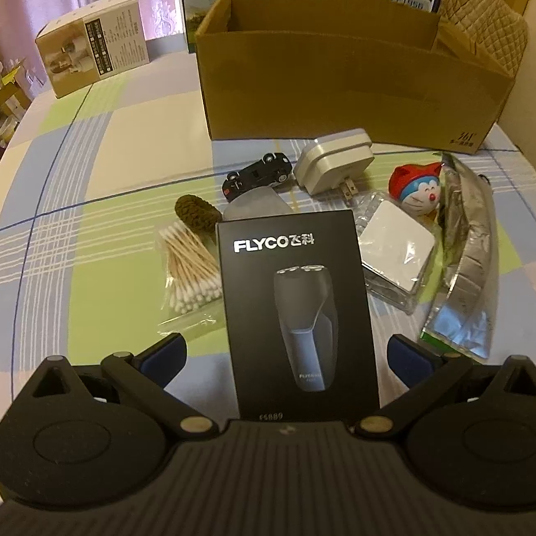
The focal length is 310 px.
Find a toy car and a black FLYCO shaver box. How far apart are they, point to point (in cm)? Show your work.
Toy car: at (257, 171), depth ≈ 27.3 cm
Black FLYCO shaver box: at (296, 305), depth ≈ 16.1 cm
Offset across the image ≈ 11.1 cm
Depth offset = 27.3 - 16.1 = 11.2 cm
Total distance = √(offset across the image² + depth offset²) = √(11.1² + 11.2²) = 15.8 cm
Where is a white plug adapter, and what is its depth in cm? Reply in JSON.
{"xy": [335, 161], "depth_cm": 23.6}
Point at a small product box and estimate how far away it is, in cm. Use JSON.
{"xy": [94, 45], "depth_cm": 32.8}
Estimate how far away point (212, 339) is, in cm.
21.6
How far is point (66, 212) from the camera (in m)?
0.264
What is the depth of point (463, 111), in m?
0.275
